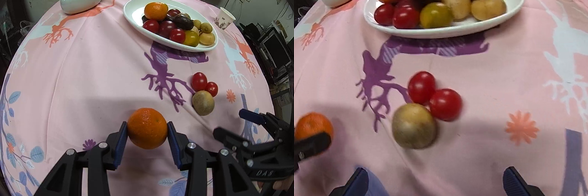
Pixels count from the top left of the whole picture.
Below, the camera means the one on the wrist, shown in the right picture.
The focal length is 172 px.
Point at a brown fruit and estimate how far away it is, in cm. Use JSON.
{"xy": [414, 125], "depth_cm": 14.1}
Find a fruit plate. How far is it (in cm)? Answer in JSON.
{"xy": [509, 2], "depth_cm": 19.2}
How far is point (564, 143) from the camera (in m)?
0.135
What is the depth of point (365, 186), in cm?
10.2
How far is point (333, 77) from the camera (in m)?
0.214
